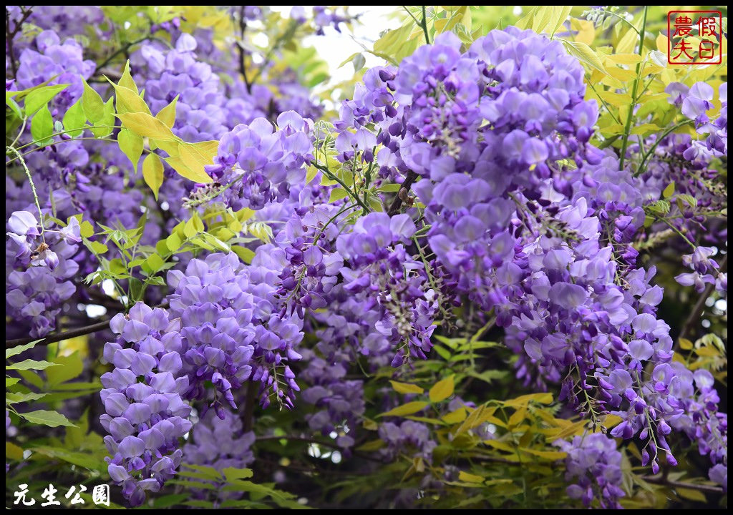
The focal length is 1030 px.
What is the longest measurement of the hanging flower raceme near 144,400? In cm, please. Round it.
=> 19 centimeters
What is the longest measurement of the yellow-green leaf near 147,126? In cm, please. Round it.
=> 7 centimeters
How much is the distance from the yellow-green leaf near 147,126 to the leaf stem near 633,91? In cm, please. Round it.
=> 52 centimeters
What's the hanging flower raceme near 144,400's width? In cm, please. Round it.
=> 8 centimeters
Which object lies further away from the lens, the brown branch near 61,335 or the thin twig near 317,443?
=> the thin twig
